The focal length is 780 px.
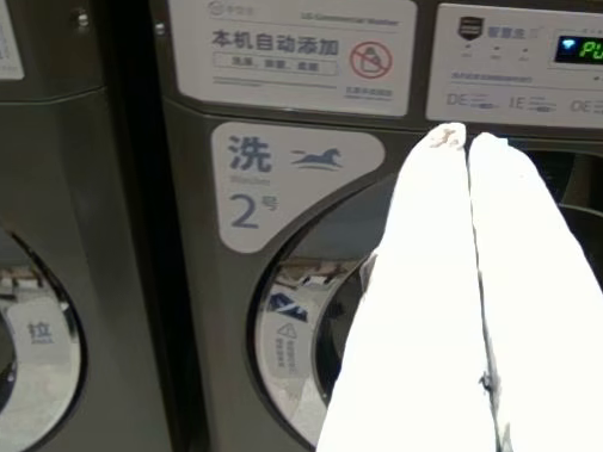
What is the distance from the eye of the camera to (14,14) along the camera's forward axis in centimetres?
62.0

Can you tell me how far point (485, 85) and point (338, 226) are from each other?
19.8cm

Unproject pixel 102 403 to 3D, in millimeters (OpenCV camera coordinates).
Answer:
(-230, 208, 949)

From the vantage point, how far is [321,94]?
63.0cm

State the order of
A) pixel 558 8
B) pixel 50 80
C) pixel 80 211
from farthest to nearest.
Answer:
pixel 80 211
pixel 50 80
pixel 558 8

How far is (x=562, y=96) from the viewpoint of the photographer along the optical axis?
60.6cm

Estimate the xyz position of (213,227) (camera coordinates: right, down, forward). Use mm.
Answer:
(-81, 1, 744)

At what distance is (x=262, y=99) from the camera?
25.19 inches

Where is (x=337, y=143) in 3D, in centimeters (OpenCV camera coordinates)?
(3.1, -6.9, 66.0)

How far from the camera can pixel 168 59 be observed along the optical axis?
636 mm

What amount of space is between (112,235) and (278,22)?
0.999 feet

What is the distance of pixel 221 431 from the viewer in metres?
0.97

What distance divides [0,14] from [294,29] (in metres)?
0.22

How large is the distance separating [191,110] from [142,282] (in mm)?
248

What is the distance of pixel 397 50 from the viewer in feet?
1.95

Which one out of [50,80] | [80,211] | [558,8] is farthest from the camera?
[80,211]

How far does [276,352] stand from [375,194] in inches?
9.37

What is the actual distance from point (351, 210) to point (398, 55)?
0.548 feet

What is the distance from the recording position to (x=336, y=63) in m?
0.61

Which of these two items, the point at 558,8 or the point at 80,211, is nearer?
the point at 558,8

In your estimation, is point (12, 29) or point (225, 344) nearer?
point (12, 29)

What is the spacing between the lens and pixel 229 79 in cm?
63.2
